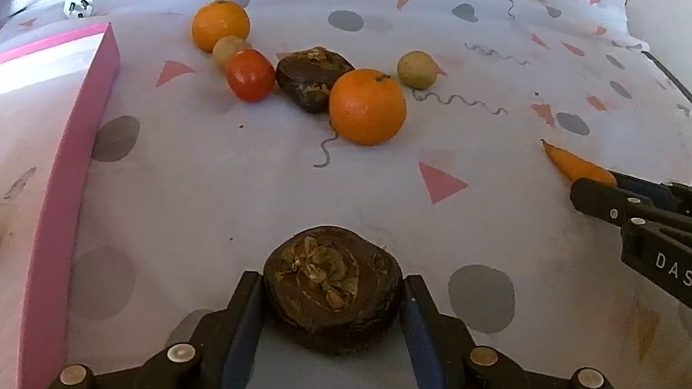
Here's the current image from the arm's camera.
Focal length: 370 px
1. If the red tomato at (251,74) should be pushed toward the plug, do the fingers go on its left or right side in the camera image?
right
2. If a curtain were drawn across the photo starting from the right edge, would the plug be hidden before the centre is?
no
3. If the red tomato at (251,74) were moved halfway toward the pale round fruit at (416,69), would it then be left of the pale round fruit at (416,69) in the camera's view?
yes
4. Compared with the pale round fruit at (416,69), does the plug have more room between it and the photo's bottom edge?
yes
